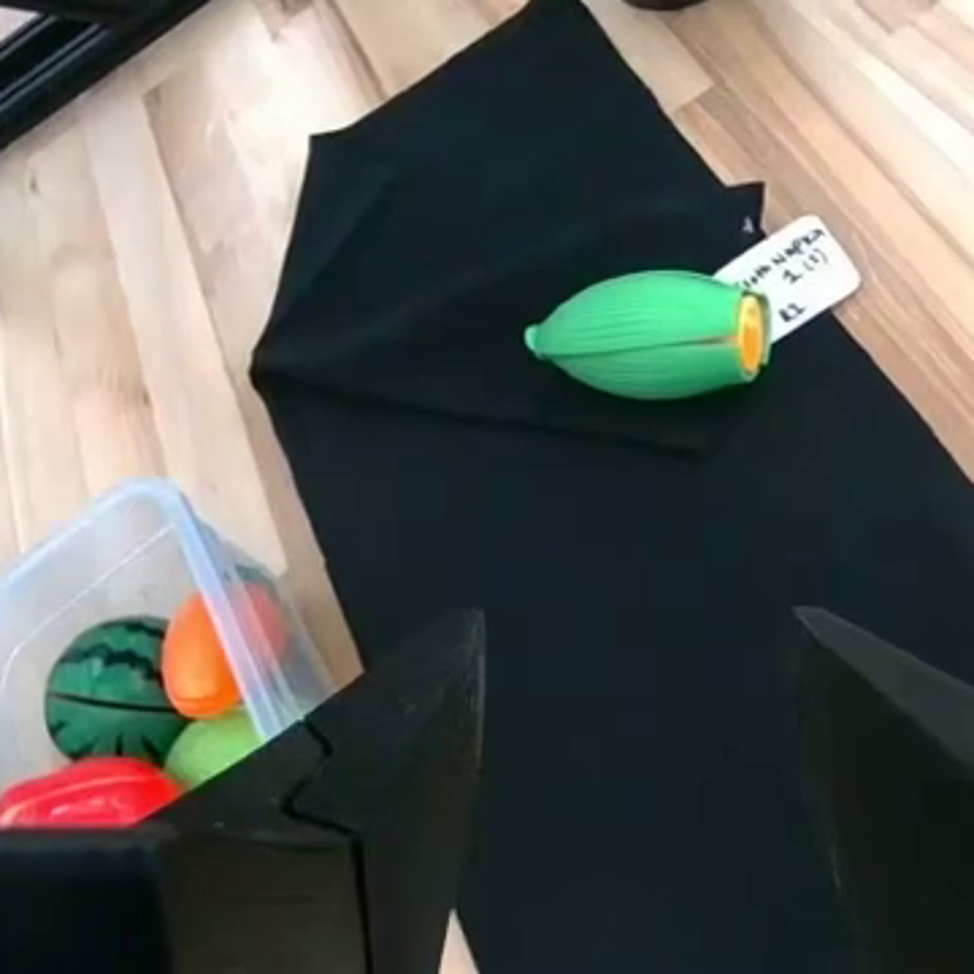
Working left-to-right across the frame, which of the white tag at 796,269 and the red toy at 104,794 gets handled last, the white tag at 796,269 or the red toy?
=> The white tag.
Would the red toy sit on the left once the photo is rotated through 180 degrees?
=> No.
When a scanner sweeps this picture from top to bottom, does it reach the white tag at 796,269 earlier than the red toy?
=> Yes.
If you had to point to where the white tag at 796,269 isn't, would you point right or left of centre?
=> Left.
